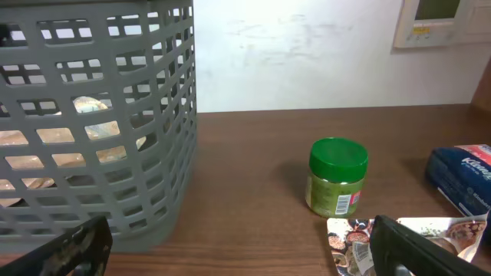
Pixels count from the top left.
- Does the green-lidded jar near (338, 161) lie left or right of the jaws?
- right
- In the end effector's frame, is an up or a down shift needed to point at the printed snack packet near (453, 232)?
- down
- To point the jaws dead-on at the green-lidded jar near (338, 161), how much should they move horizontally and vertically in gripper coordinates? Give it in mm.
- 105 mm right; 68 mm down
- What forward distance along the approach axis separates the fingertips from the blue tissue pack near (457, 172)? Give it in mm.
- 193 mm
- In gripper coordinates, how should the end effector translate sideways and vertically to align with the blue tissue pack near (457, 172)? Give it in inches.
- 10.6 in right; 3.9 in down
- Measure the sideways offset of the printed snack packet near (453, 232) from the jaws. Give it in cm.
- 19.1 cm right
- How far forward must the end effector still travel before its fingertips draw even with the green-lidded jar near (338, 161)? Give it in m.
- 0.169 m
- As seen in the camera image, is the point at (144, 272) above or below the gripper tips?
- below
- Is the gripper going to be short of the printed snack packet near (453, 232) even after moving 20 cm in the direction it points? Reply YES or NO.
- NO
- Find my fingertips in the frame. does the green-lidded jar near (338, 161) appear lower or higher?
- higher
